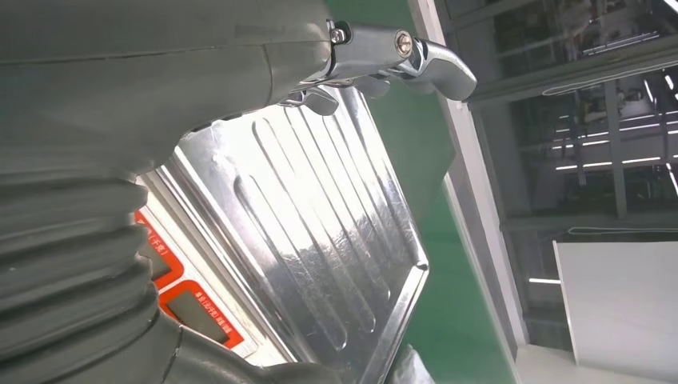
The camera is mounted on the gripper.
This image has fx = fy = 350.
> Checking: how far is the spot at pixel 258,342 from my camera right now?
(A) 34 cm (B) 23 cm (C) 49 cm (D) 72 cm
B
